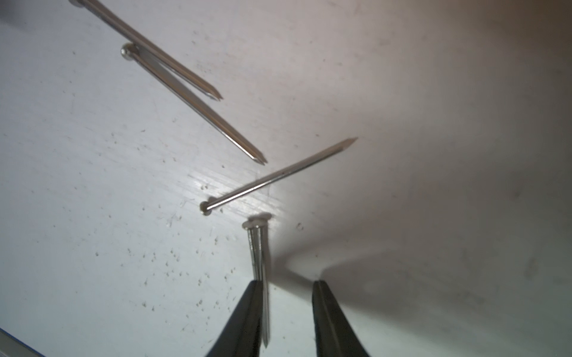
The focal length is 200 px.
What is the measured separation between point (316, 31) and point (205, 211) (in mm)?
87

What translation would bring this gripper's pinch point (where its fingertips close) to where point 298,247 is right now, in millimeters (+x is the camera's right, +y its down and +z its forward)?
(5, -19, 0)

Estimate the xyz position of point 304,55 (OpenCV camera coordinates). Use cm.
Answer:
(0.7, -4.2, 7.5)

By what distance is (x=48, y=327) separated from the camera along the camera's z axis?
0.506ft

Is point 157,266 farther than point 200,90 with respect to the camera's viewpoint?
Yes

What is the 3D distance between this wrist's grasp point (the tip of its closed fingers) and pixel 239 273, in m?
0.03

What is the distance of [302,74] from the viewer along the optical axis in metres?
0.08

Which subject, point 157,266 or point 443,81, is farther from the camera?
point 157,266

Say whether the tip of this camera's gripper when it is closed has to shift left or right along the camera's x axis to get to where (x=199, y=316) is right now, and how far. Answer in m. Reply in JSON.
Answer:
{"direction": "left", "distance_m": 0.052}

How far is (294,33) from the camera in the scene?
74 millimetres

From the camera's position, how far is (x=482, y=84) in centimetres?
6.6

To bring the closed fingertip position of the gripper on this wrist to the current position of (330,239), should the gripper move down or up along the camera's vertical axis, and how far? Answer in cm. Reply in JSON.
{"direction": "up", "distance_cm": 2.4}

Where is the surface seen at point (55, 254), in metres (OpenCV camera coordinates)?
(-0.152, 0.048, 0.132)

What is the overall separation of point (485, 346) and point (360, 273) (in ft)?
0.20

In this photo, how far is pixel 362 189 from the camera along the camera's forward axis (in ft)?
0.27

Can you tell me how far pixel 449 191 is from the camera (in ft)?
0.25

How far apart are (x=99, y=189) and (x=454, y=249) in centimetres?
17.5

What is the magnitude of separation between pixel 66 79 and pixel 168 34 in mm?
62

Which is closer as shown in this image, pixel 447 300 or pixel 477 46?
pixel 477 46

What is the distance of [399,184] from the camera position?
0.08m

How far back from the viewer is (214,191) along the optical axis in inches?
3.80

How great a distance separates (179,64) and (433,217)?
119mm

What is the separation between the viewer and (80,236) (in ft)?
0.40

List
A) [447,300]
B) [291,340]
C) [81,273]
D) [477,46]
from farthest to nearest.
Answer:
[81,273] > [291,340] > [447,300] > [477,46]

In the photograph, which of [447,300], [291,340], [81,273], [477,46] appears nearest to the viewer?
[477,46]

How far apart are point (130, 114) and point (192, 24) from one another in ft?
0.16

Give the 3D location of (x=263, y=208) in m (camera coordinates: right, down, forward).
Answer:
(-0.011, 0.014, 0.093)
